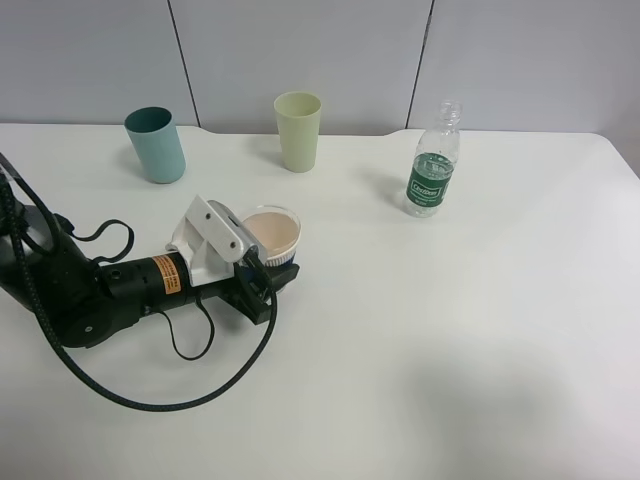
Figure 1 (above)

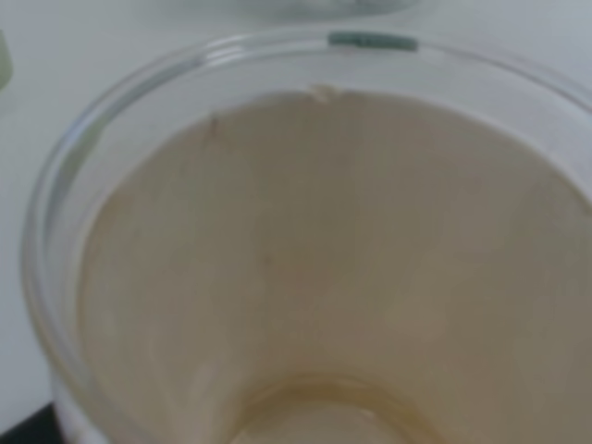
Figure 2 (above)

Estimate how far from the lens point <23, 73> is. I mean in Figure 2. about 20.2 cm
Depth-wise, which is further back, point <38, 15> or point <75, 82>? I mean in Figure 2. point <38, 15>
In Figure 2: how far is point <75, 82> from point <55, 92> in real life about 0.8 cm
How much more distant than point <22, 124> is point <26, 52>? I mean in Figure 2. about 2.8 cm
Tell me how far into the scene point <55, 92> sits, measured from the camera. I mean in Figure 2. about 19.5 cm
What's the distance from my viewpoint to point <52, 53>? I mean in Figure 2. about 21.2 cm
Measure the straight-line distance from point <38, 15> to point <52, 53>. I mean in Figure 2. about 3.3 cm
